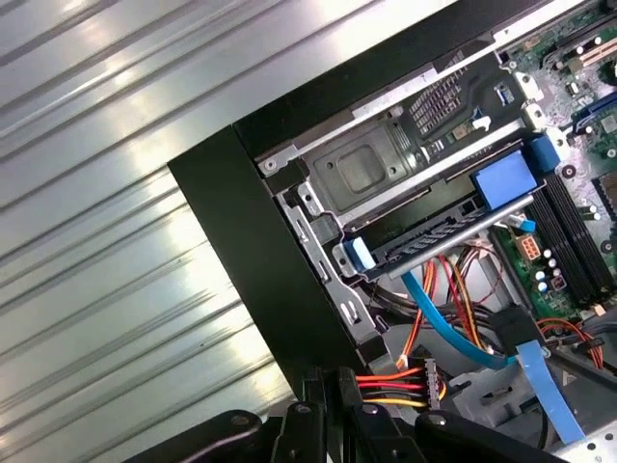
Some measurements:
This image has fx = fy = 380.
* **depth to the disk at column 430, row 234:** 199 millimetres.
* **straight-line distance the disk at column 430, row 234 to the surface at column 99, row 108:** 320 millimetres.
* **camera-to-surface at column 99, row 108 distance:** 349 millimetres.
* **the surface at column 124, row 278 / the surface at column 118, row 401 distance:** 116 millimetres.
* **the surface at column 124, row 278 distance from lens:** 353 millimetres.
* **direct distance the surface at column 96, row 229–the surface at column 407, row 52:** 311 millimetres.
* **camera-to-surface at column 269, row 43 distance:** 348 millimetres.
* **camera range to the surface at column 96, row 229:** 353 millimetres.
